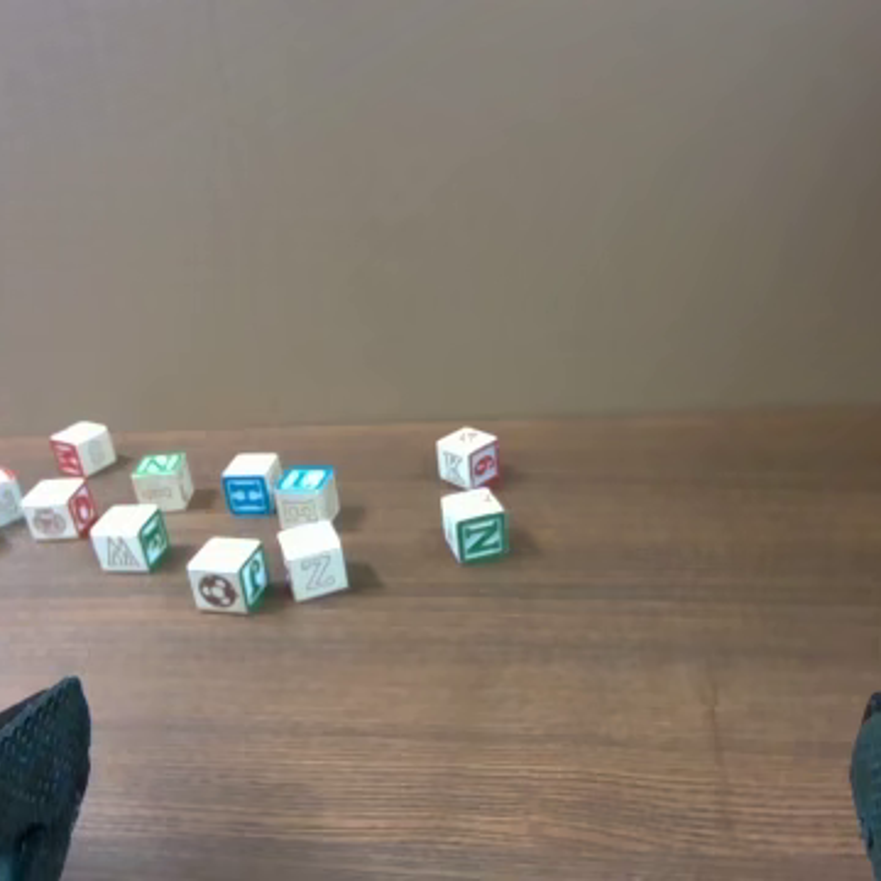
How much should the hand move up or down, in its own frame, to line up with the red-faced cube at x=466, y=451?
Down 6.0 in.
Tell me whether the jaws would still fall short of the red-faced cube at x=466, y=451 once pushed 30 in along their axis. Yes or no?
No.
